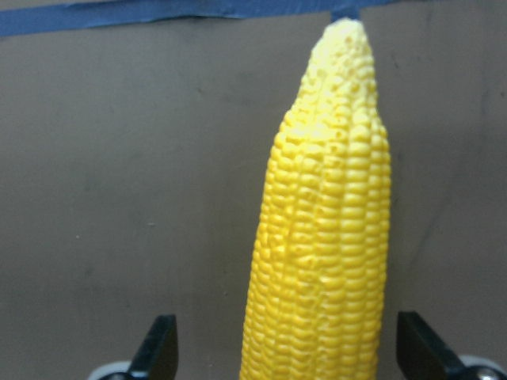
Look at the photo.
For the fingers to point straight at the corn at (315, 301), how much horizontal and vertical travel is needed?
A) right: 0.006 m and down: 0.028 m
B) right: 0.006 m and up: 0.028 m
B) right: 0.006 m and up: 0.028 m
What's the camera's distance to the corn?
A) 0.256 m
B) 0.115 m
C) 0.171 m
B) 0.115 m
